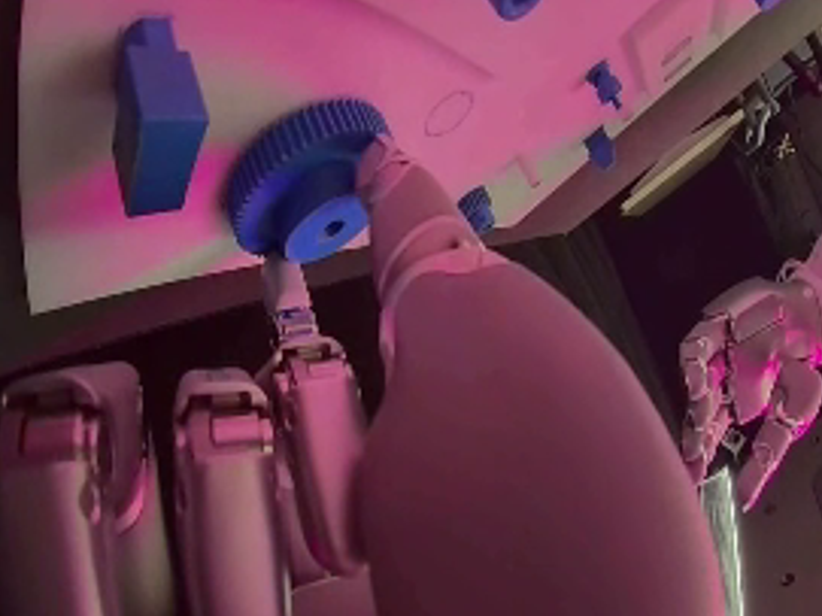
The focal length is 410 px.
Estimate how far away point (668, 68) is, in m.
0.22
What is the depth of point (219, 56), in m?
0.08
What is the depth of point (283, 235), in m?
0.13
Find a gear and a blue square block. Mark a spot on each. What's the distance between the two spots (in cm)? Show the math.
Gear: pixel (310, 177), depth ≈ 12.0 cm
Blue square block: pixel (156, 110), depth ≈ 5.8 cm
Gap across the image ≈ 1.6 cm
Depth gap = 12.0 - 5.8 = 6.2 cm
Straight-line distance = sqrt(gap across the image^2 + depth gap^2) = sqrt(1.6^2 + 6.2^2) = 6.4 cm
